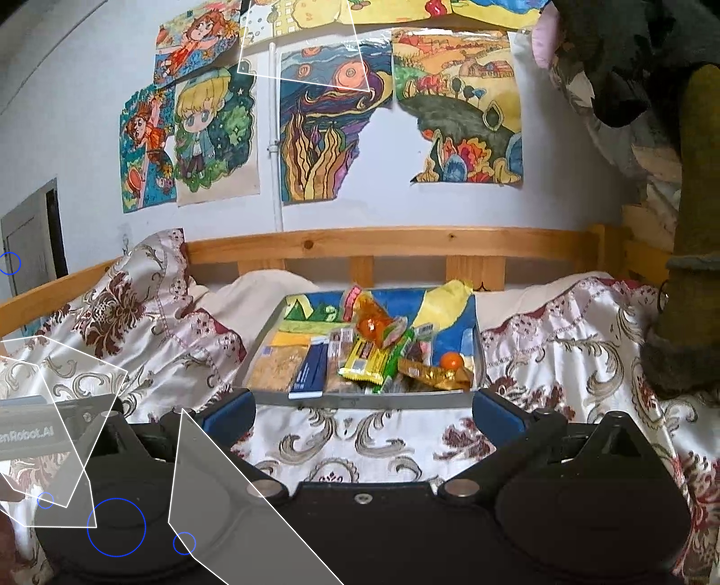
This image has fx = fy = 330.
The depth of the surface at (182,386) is 42.8 cm.
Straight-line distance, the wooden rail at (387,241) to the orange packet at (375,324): 20.5 cm.
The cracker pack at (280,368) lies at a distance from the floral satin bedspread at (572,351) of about 41.5 cm.
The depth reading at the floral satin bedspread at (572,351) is 38.5 cm.
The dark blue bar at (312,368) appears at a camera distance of 46.4 cm.
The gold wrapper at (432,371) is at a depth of 39.9 cm.
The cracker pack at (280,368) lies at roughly 48.8 cm from the camera.
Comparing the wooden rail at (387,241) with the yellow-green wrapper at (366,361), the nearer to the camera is the yellow-green wrapper.
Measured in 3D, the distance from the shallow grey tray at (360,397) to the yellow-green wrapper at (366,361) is 5.2 cm.
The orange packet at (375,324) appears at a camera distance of 48.6 cm.
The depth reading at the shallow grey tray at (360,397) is 40.6 cm.
